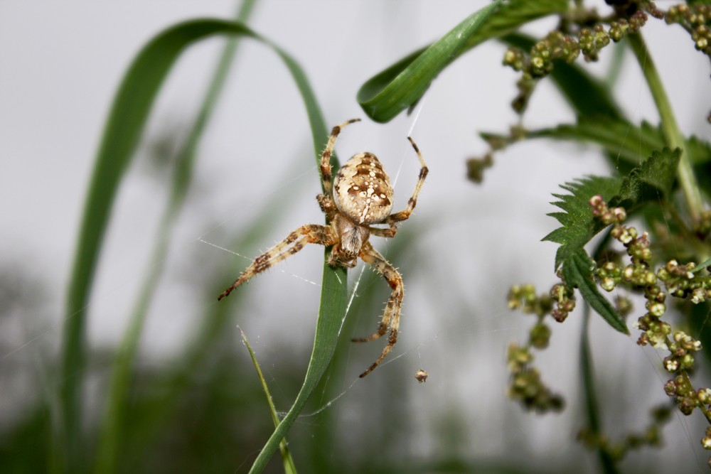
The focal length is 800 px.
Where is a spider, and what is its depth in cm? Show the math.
Position in the image: (352, 229)
Opposite edges: (358, 119), (360, 374)
Span in the image = √((360 - 358)² + (374 - 119)²) = 255 px
Real span ≈ 3.7 cm
Distance from the camera = focal length · real span / span in the image = 800 · 3.7 / 255 = 11.6 cm
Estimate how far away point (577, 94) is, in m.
0.10
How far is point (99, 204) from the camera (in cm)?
10.2
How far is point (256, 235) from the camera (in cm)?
14.9
